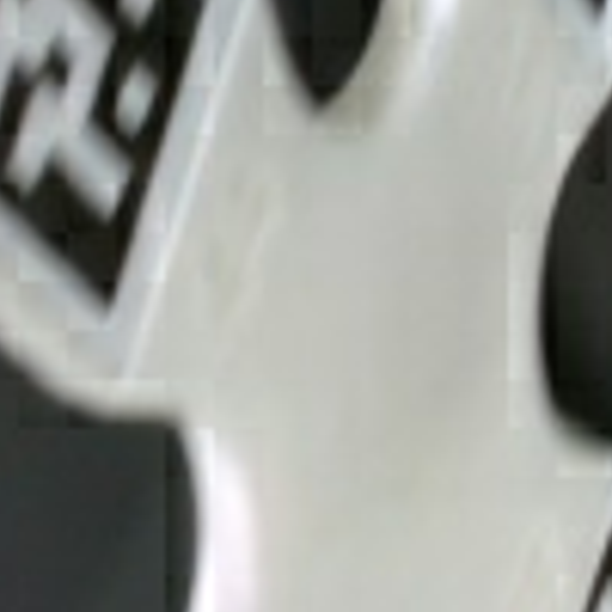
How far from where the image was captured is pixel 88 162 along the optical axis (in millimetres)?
91

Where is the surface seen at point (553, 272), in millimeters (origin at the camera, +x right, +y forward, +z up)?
(37, 149, 3)

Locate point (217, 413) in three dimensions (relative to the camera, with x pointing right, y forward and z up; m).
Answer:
(-0.009, 0.102, -0.006)

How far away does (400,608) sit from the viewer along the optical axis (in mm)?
118

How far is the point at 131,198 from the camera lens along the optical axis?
9.4 cm

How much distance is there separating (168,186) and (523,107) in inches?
1.81

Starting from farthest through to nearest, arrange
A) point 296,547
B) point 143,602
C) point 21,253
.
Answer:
point 143,602, point 296,547, point 21,253

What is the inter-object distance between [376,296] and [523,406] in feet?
0.081

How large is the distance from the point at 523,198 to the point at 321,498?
33 mm

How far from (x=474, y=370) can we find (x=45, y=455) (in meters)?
0.073

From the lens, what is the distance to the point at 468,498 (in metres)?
0.121

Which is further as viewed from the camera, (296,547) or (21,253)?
(296,547)

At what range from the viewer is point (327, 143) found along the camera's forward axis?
0.345ft

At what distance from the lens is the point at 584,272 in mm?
149

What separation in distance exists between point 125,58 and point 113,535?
0.250 ft

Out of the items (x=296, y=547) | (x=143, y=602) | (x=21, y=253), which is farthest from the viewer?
(x=143, y=602)

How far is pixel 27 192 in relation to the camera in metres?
0.088

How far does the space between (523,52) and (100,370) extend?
0.055 metres

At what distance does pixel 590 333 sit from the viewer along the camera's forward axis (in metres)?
0.151

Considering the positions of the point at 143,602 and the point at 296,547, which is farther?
the point at 143,602

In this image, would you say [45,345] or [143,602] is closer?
[45,345]

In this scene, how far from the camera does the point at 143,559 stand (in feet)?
0.520

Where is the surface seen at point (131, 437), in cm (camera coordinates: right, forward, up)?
(-2.8, 15.5, -1.2)
